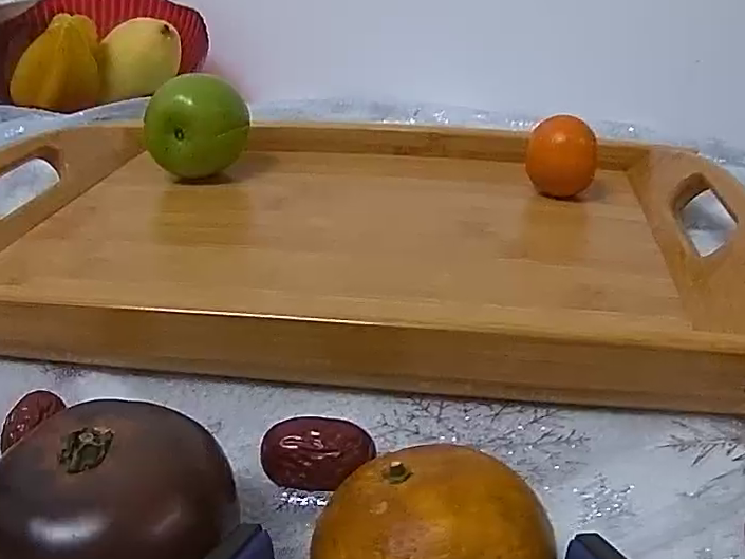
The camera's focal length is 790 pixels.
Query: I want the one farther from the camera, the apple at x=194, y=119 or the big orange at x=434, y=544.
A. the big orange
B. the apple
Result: B
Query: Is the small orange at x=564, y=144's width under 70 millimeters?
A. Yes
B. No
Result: A
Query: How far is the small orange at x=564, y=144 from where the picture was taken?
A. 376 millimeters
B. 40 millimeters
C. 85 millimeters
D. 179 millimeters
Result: A
